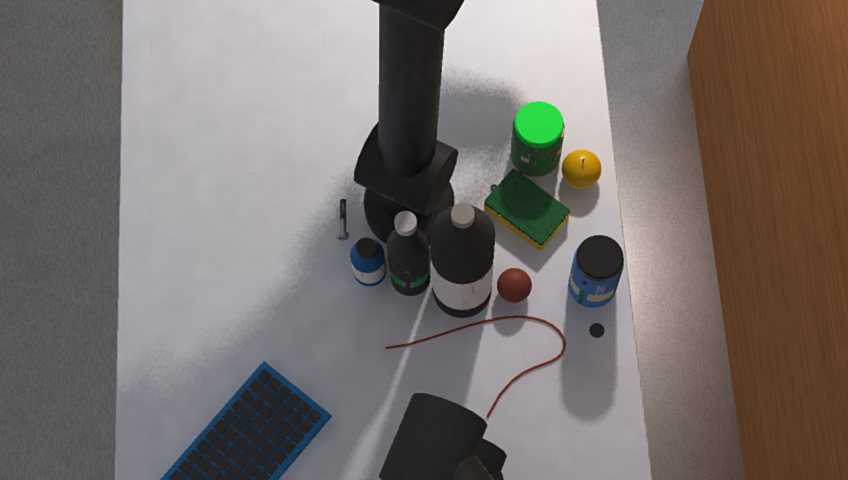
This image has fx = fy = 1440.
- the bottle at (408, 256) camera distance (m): 2.0
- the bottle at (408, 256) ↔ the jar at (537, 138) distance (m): 0.3
